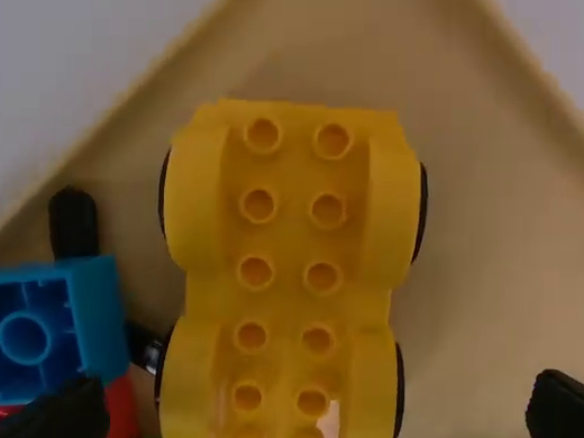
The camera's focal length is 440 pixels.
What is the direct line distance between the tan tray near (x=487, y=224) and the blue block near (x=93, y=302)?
4.3 inches.
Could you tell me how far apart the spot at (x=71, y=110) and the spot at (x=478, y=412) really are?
6.0 inches.
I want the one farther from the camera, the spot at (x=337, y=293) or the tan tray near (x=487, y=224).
The tan tray near (x=487, y=224).
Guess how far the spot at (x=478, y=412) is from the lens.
5.2 inches.
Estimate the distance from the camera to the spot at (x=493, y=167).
4.8 inches.
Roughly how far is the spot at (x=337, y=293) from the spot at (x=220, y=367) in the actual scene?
1.3 inches.
